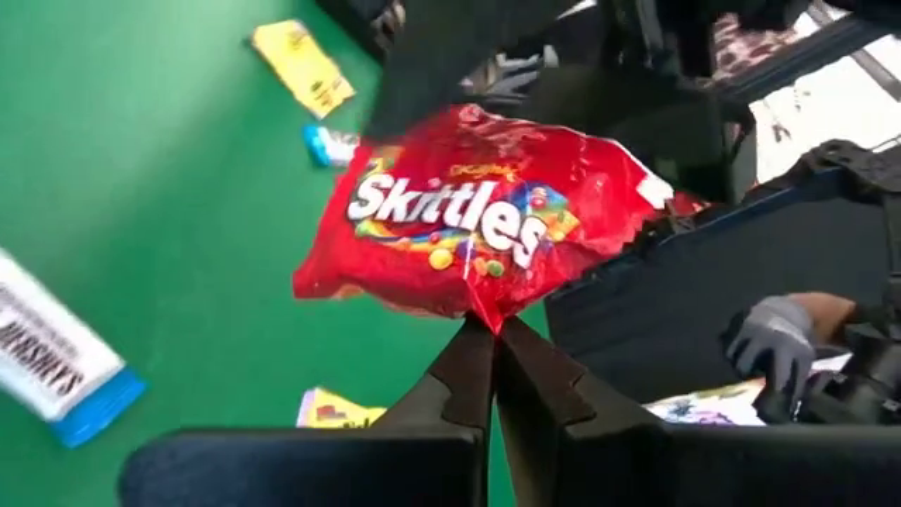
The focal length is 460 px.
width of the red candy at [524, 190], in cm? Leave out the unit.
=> 7.9
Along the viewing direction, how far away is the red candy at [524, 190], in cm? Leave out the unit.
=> 10.8
